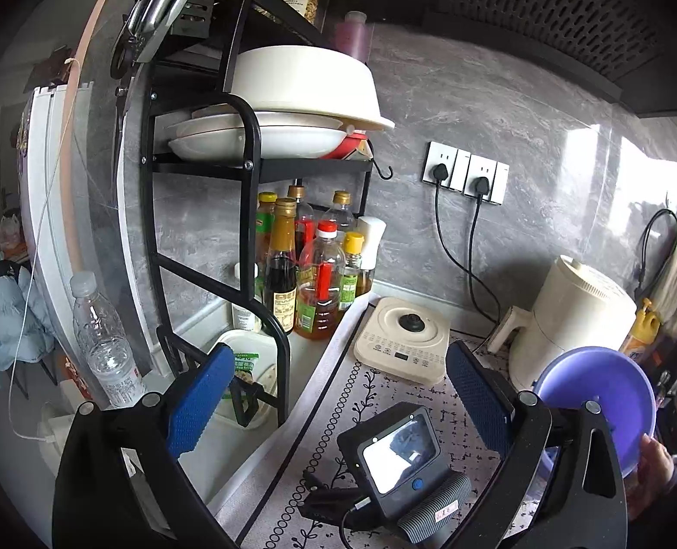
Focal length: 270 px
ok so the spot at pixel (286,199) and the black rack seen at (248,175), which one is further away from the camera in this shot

the spot at pixel (286,199)

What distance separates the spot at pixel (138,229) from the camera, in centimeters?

around 25.7 centimeters

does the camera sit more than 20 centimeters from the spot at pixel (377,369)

yes

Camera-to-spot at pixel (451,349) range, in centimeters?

around 10.7 centimeters

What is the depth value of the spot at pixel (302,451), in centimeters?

around 29.0 centimeters

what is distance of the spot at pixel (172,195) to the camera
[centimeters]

around 29.5 centimeters

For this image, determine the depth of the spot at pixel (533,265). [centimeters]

around 48.7 centimeters

